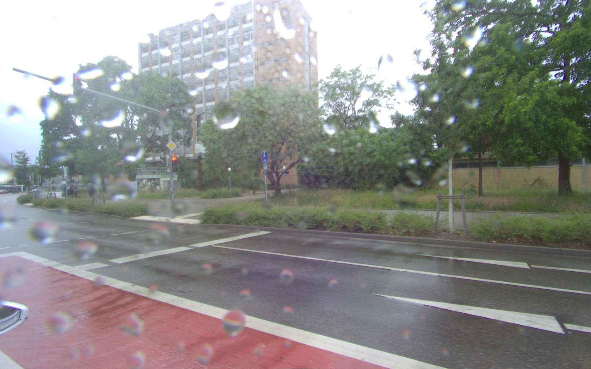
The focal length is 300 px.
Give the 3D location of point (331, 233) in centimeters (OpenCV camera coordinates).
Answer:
(115, 133, 963)

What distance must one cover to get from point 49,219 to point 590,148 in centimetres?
2764

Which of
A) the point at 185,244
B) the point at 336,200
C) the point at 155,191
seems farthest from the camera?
the point at 155,191

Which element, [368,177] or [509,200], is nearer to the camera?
[509,200]

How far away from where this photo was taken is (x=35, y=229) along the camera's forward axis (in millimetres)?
11843

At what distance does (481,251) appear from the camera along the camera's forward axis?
7.42 m

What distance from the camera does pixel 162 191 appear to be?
36.0 meters

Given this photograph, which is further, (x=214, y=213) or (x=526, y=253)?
(x=214, y=213)

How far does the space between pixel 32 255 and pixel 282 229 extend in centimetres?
672

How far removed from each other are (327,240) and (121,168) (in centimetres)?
4117

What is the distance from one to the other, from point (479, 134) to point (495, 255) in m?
7.85

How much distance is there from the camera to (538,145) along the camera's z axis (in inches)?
519

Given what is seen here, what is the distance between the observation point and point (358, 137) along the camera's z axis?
2203 cm

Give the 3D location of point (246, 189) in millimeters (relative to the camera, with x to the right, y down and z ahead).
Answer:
(-7035, -112, 42768)

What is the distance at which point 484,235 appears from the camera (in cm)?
785

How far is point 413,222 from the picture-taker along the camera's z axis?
29.4ft

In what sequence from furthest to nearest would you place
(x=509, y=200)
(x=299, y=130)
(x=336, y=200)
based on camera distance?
1. (x=299, y=130)
2. (x=336, y=200)
3. (x=509, y=200)

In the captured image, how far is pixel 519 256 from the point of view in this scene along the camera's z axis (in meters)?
6.83

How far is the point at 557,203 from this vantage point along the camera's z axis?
1251 cm

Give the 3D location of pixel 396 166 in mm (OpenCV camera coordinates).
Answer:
(7250, -1644, 21738)

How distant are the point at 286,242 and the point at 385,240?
370 centimetres

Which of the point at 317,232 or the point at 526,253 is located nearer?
the point at 526,253

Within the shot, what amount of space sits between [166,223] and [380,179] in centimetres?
1544
